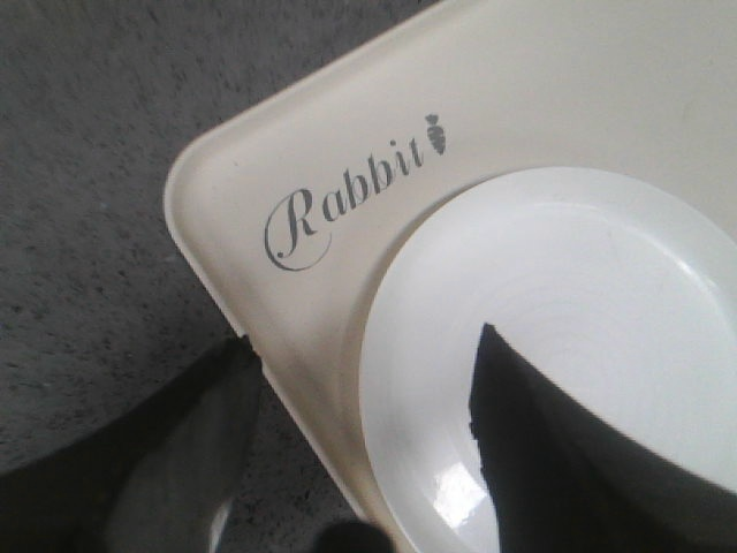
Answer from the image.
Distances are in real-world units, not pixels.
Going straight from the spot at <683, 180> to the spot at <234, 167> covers 0.213 m.
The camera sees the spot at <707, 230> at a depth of 0.247 m.
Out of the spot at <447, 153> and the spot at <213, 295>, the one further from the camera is the spot at <447, 153>.
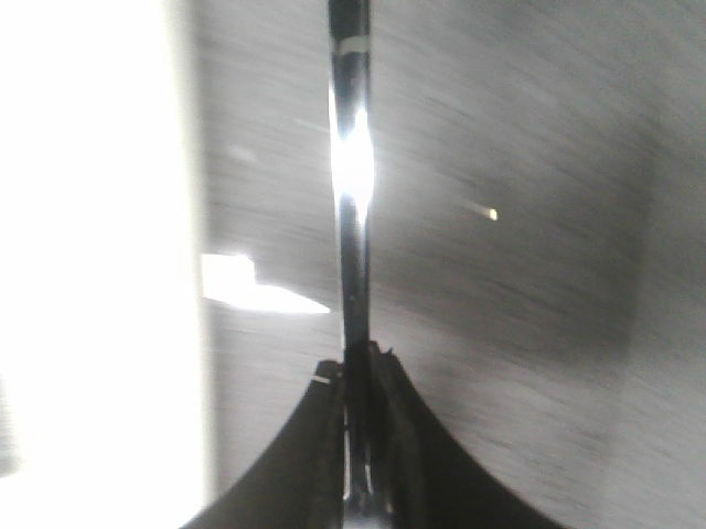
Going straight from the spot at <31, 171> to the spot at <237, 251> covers 0.069 m.
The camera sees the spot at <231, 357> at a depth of 0.181 m.
